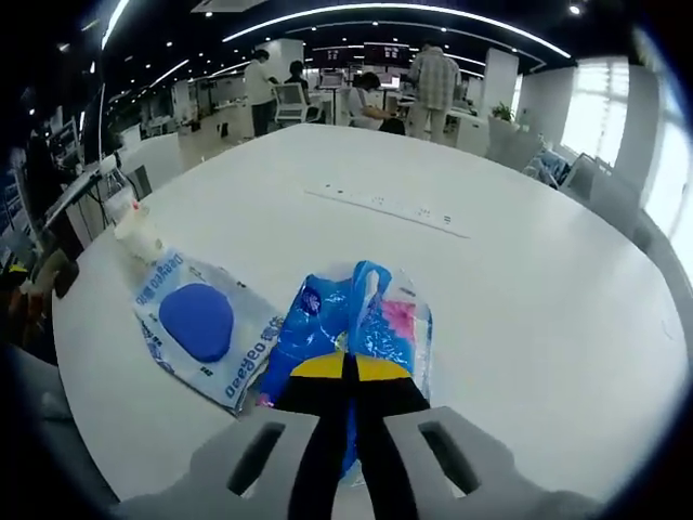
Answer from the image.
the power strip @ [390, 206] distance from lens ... 38.3 cm
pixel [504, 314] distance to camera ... 22.2 cm
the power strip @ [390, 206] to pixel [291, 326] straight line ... 29.8 cm
